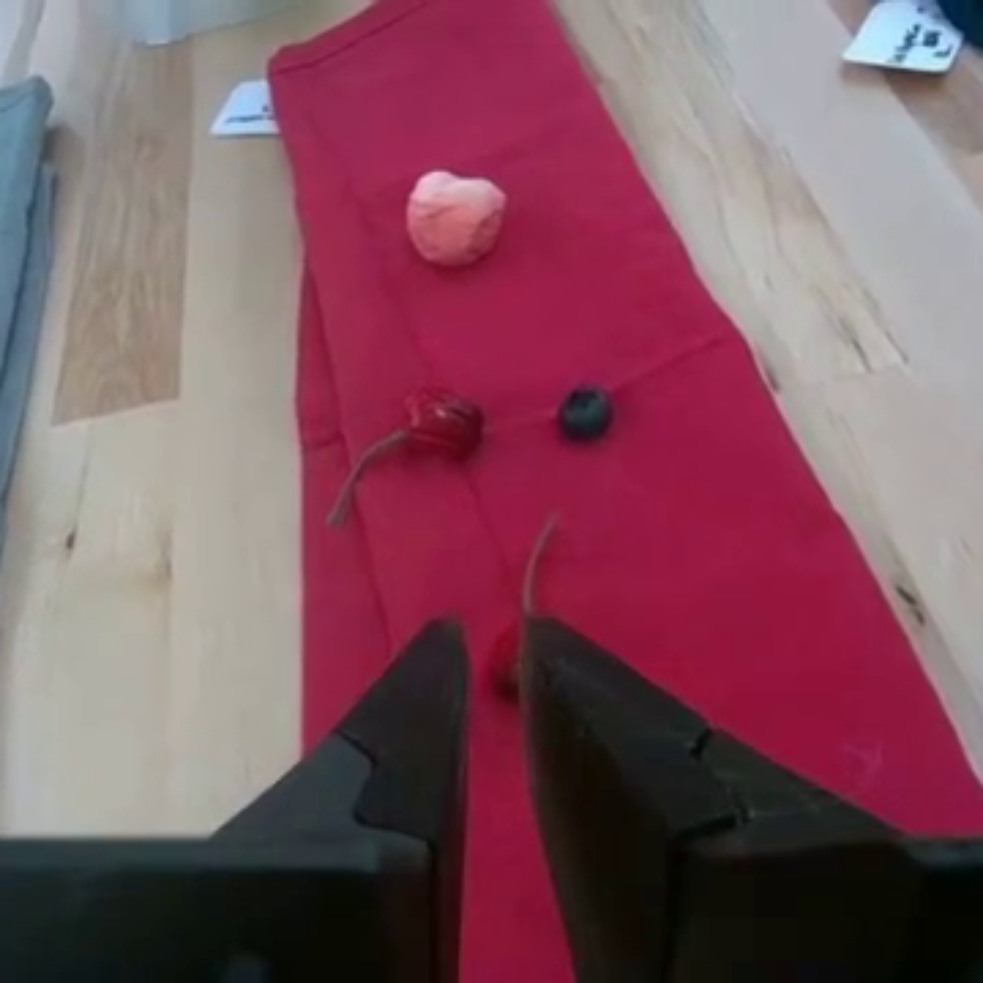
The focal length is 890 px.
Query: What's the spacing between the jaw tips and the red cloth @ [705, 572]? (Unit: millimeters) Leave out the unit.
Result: 125
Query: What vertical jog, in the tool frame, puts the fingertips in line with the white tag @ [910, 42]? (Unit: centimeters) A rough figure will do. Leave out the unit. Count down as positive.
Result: -10
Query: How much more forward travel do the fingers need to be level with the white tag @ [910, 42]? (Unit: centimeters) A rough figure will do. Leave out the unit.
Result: 26
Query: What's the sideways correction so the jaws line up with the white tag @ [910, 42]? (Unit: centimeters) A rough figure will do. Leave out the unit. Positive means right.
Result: +17
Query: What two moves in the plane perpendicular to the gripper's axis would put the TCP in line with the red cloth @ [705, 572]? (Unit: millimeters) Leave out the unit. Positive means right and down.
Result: +62, +38
